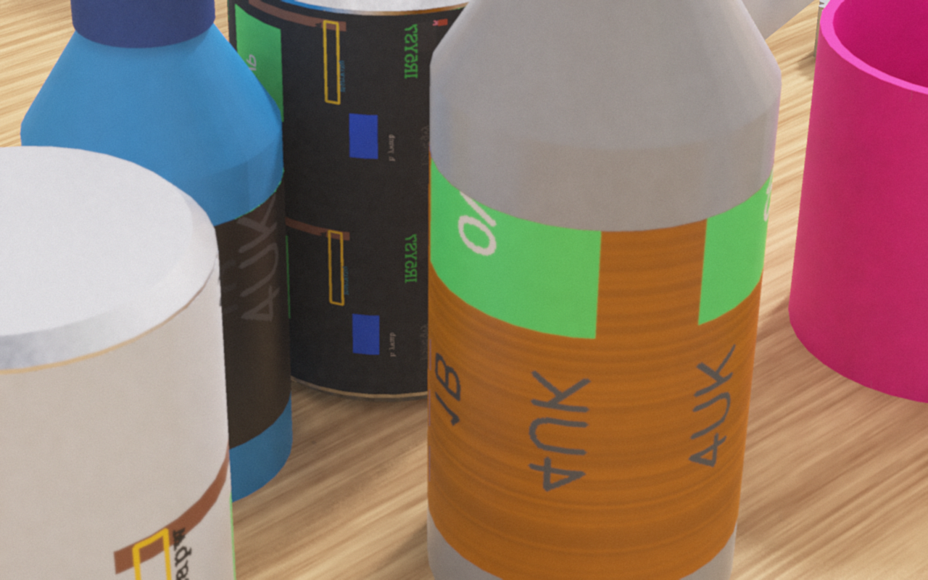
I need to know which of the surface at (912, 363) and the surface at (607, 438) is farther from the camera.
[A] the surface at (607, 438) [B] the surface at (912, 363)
B
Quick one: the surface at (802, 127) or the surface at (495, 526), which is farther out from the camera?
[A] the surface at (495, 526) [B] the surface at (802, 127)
B
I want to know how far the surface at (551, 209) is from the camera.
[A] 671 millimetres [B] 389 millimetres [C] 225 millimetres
B
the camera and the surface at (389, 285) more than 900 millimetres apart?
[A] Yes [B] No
B
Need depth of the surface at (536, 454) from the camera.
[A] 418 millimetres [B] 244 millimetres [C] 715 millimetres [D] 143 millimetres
A
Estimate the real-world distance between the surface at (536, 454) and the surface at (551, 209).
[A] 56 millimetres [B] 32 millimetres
A
